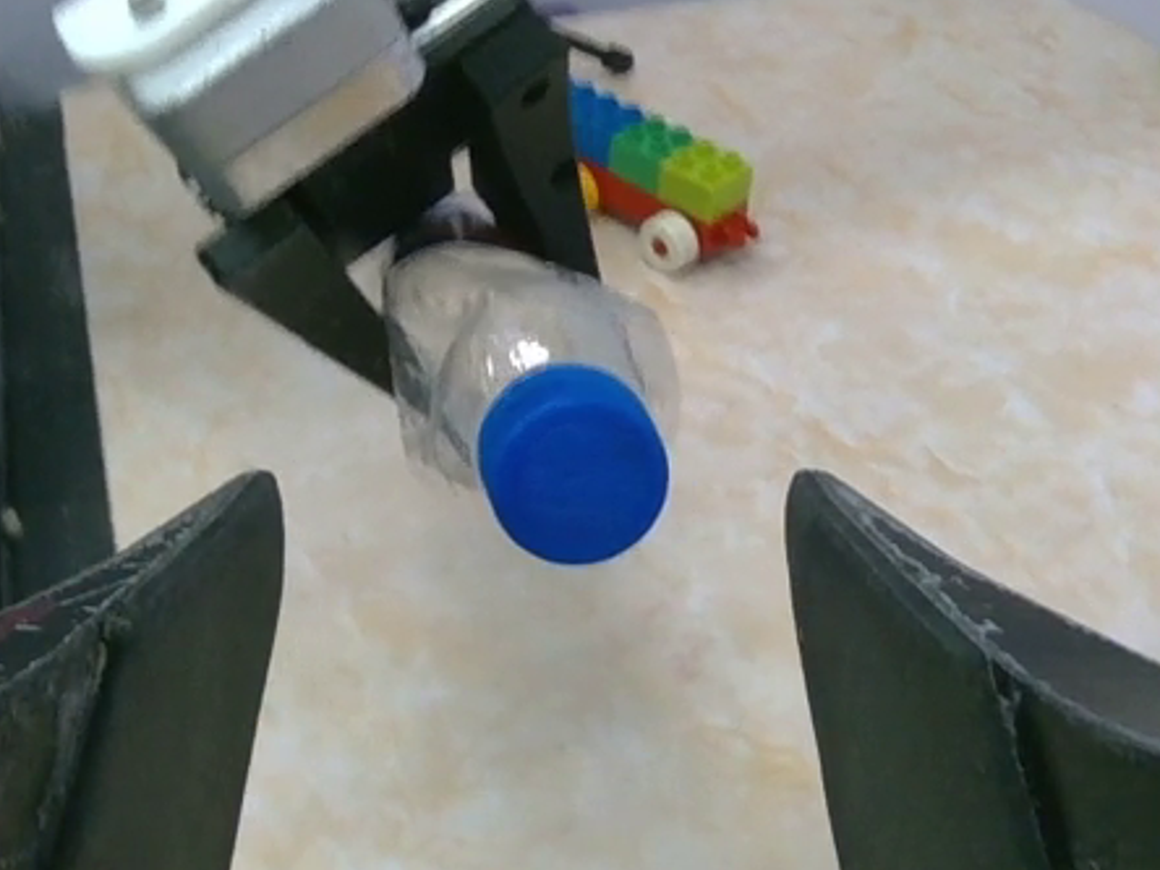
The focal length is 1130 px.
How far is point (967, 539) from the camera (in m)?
0.41
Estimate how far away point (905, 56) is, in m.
0.75
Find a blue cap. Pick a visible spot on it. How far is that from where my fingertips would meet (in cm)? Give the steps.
Where the fingertips would meet: pixel (537, 498), depth ≈ 14.9 cm
Blue cap: pixel (570, 450), depth ≈ 17.8 cm
Forward = object depth − fingertip depth = 17.8 − 14.9 = 2.9 cm
Right of the fingertips ≈ 0.4 cm
Down from the fingertips ≈ -0.3 cm
Straight-line distance = √(forward² + right² + down²) = √(2.9² + 0.4² + (-0.3)²) = 2.9 cm
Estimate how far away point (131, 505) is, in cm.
42.0
